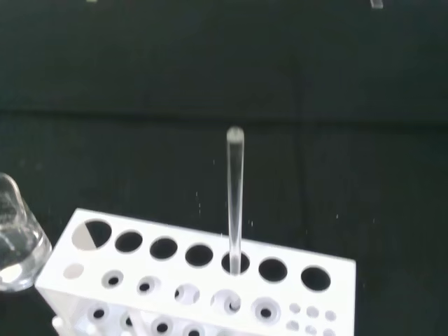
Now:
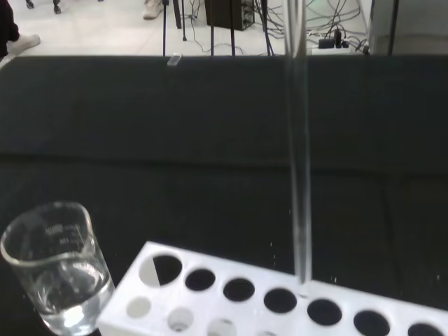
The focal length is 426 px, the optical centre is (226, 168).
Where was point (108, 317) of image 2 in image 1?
[46, 279]
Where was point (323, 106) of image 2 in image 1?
[247, 49]
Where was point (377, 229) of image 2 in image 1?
[289, 175]
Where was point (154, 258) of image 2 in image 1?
[85, 223]
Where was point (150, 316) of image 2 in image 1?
[84, 276]
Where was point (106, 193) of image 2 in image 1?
[32, 147]
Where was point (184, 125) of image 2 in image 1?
[109, 70]
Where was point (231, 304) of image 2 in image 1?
[157, 262]
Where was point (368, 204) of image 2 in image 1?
[283, 152]
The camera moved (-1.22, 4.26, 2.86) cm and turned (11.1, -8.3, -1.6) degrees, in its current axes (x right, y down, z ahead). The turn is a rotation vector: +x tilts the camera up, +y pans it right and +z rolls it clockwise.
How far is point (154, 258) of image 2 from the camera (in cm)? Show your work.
In image 1: (85, 223)
Lens distortion: small
Without the rotation = (85, 223) rotated by (-11.1, 8.3, 1.6) degrees = (144, 303)
Parallax in y = 303 - 258 = 45 px
Pixels from centre = 303 - 168 = 135 px
Depth = (focal length * move down - pixels from centre * move ahead) / parallax = (426 * 4.26 - 135 * 2.86) / 45 = (1814.76 - 386.1) / 45 = 1428.66 / 45 = 31.7 cm
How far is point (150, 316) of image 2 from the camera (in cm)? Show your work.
In image 1: (84, 276)
Lens distortion: small
Without the rotation = (84, 276) rotated by (-11.1, 8.3, 1.6) degrees = (139, 360)
Parallax in y = 360 - 316 = 44 px
Pixels from centre = 360 - 168 = 192 px
Depth = (focal length * move down - pixels from centre * move ahead) / parallax = (426 * 4.26 - 192 * 2.86) / 44 = (1814.76 - 549.12) / 44 = 1265.64 / 44 = 28.8 cm
